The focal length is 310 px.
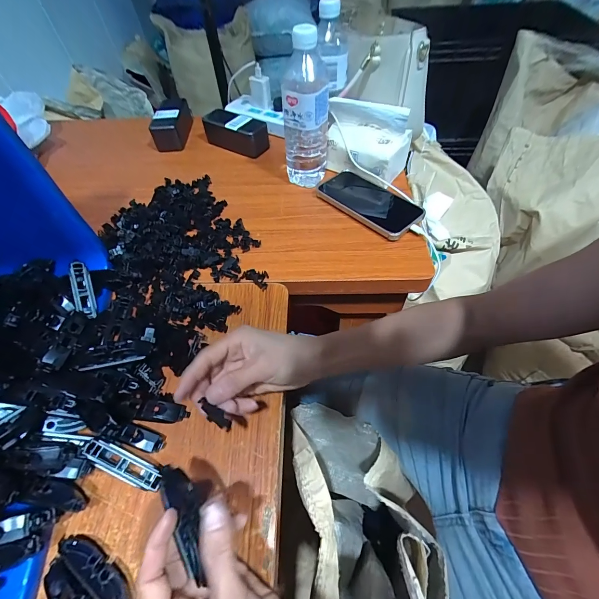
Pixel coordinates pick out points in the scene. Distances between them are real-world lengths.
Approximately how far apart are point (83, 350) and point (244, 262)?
0.22 metres

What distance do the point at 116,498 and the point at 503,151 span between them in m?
1.09

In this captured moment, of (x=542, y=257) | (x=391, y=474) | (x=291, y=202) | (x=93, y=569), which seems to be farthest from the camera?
(x=542, y=257)

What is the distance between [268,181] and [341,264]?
9.19 inches

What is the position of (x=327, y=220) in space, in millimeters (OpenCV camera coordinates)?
(45, -126, 494)

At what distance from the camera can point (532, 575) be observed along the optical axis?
0.27m

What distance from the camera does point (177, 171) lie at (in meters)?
0.57

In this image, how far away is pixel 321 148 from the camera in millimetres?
521

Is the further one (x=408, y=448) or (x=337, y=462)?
(x=337, y=462)

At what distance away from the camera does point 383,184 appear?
518 millimetres

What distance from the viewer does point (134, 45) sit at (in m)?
1.49

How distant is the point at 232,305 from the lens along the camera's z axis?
390 millimetres

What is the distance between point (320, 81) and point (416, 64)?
0.17 metres

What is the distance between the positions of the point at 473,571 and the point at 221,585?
0.30 meters

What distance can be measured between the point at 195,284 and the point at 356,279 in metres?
0.22

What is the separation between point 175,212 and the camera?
48.5 centimetres

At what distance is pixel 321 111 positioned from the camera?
0.45 metres

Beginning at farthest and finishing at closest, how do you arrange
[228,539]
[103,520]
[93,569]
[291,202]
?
[291,202] → [103,520] → [93,569] → [228,539]

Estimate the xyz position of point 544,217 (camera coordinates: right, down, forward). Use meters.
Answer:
(0.602, -0.202, 0.764)

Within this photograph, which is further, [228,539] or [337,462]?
[337,462]

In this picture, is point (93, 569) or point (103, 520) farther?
point (103, 520)

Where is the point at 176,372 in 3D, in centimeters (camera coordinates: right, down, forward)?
(-13.6, 8.1, 34.6)

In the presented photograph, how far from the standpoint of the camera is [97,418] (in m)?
0.30
